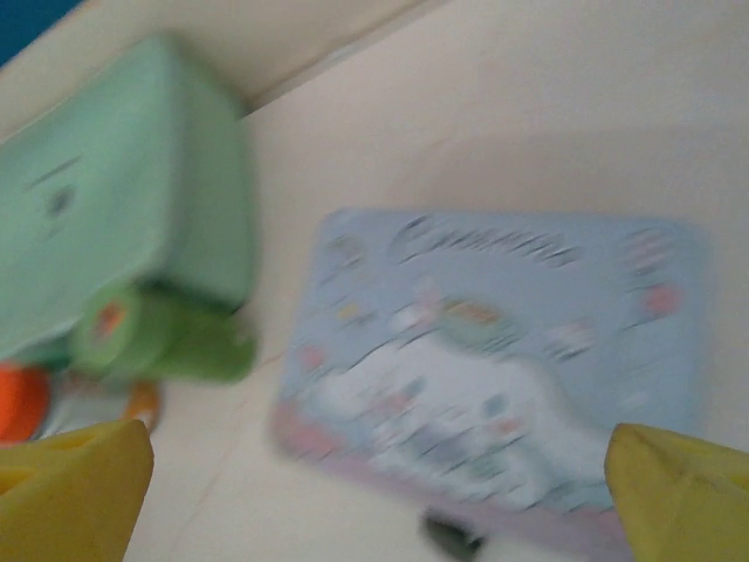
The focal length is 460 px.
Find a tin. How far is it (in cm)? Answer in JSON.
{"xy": [492, 351], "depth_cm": 18.8}
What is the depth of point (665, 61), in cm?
26.4
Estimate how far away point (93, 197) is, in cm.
33.5
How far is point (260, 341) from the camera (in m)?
0.338
